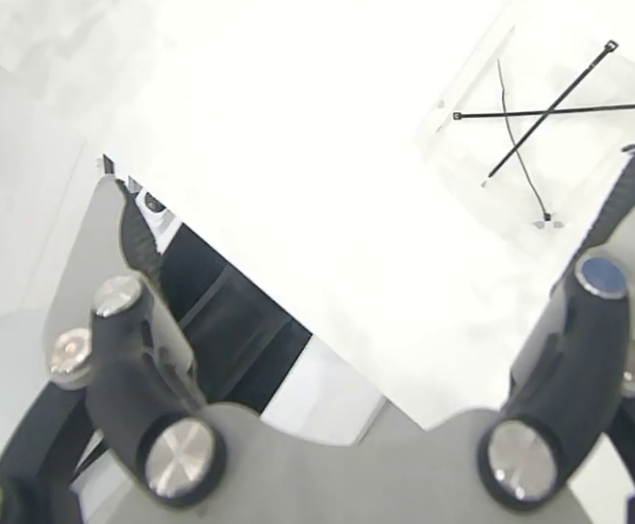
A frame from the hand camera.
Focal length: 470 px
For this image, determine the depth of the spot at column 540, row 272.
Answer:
25.9 cm or so.
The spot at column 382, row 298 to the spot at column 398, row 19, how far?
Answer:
They're about 18.5 cm apart.
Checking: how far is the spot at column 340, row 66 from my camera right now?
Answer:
I'd say 28.2 cm.
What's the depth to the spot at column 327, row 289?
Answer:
Its depth is about 33.0 cm.
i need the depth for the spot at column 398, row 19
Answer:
25.5 cm from the camera.
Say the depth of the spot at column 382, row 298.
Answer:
31.2 cm or so.
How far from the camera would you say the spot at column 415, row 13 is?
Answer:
Around 24.9 cm.
